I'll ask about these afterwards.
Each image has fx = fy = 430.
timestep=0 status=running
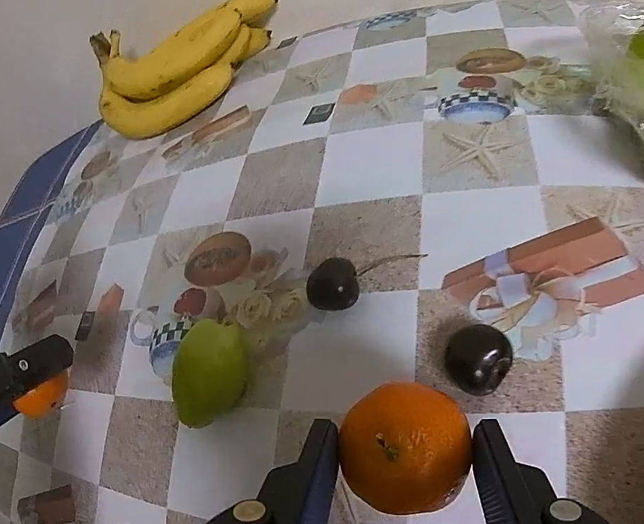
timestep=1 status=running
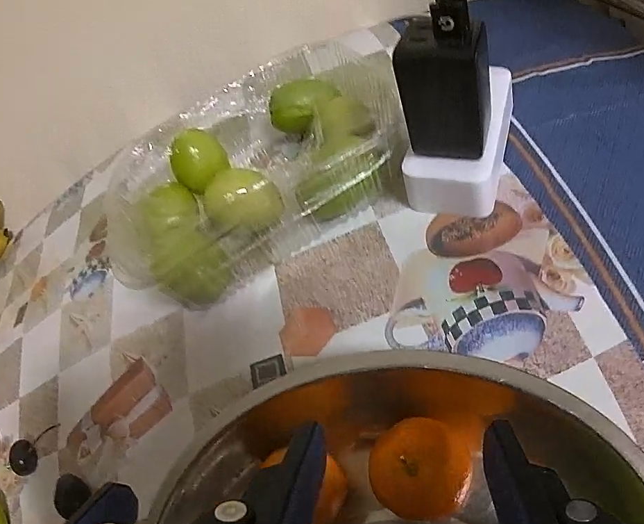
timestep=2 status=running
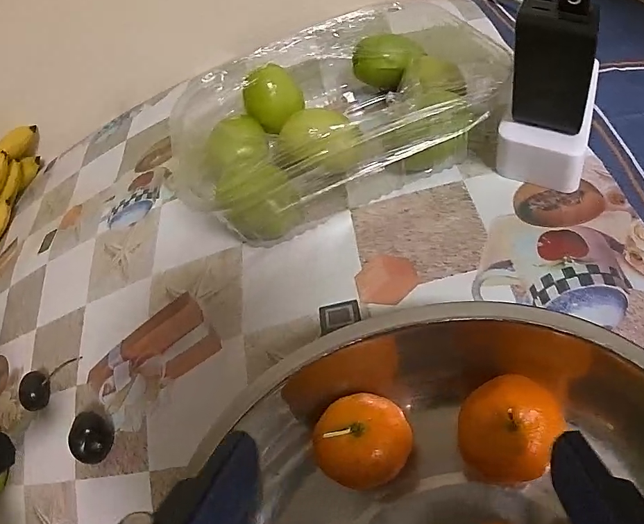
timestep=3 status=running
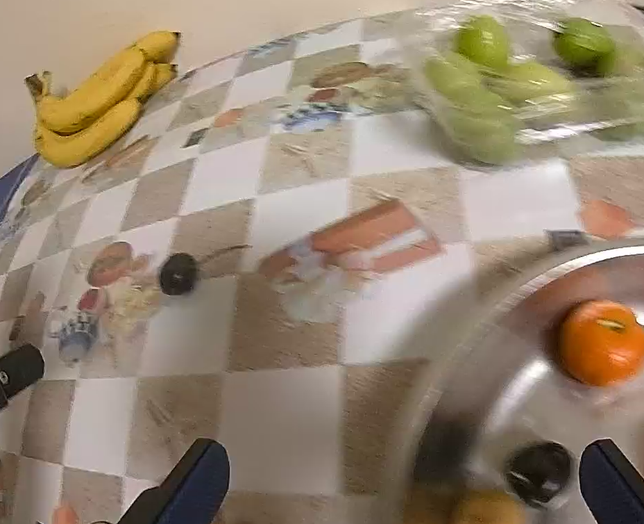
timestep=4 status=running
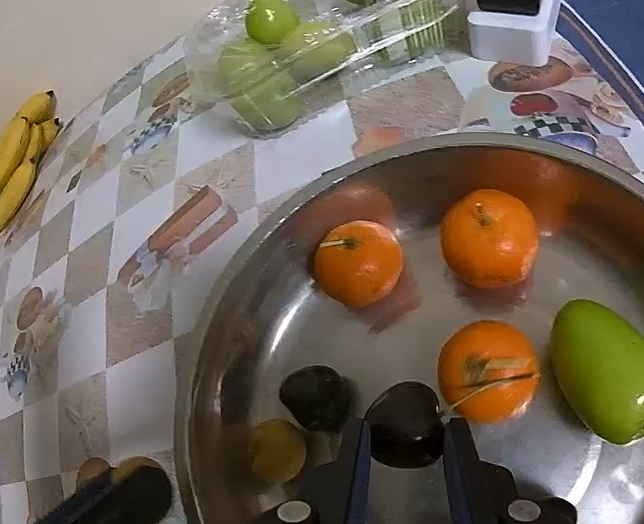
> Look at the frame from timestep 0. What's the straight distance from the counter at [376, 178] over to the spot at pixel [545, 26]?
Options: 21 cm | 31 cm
21 cm
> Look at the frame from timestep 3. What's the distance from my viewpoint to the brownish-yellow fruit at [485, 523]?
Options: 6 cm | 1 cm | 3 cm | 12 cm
12 cm
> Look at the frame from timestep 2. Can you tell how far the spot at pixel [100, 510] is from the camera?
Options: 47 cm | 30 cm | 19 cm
19 cm
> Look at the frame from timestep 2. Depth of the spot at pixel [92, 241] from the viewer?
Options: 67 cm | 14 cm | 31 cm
31 cm
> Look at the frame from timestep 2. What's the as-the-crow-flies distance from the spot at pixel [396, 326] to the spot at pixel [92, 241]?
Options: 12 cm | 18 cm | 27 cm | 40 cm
27 cm
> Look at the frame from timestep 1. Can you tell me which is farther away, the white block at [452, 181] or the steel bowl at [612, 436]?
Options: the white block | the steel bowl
the white block
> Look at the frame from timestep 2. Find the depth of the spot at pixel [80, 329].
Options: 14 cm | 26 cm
26 cm
